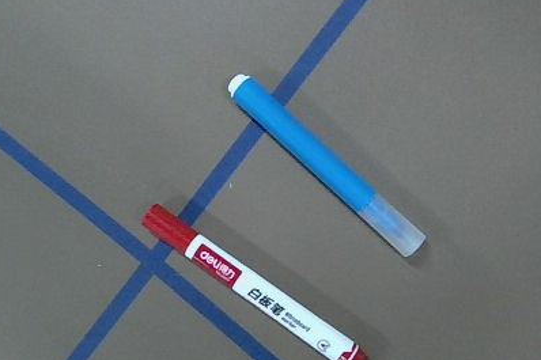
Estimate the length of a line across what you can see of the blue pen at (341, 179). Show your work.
Real size ~ 13.3 cm
Edge pixels: (232, 79), (417, 248)
Size in the image = sqrt((417 - 232)**2 + (248 - 79)**2) = 251 px
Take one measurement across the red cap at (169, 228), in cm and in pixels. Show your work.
Real size ~ 3.0 cm
Edge pixels: (146, 212), (190, 243)
Size in the image = sqrt((190 - 146)**2 + (243 - 212)**2) = 54 px
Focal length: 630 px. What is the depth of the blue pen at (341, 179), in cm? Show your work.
Depth = focal length * real size / size in the image = 630 * 13.3 / 251 = 33.4 cm
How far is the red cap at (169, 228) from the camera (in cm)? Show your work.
Depth = focal length * real size / size in the image = 630 * 3.0 / 54 = 35.0 cm
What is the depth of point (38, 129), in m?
0.374
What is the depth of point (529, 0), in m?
0.319
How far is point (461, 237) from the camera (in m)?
0.335
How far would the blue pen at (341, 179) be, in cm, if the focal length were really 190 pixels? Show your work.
Depth = focal length * real size / size in the image = 190 * 13.3 / 251 = 10.1 cm
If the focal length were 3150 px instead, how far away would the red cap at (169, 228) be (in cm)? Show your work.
Depth = focal length * real size / size in the image = 3150 * 3.0 / 54 = 175.0 cm
